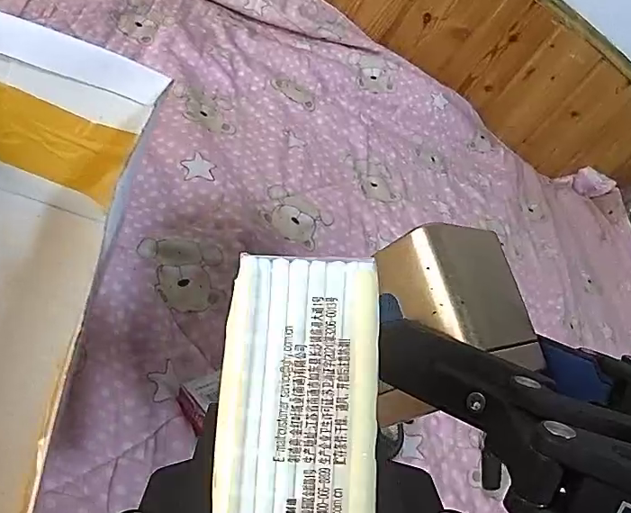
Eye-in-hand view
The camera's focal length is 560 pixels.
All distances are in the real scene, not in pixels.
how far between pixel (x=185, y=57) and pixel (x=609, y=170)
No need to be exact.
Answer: Straight line: 69 centimetres.
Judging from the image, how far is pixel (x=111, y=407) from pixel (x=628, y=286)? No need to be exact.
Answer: It comes to 70 centimetres.
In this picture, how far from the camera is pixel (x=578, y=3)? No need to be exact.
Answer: 62 centimetres from the camera.
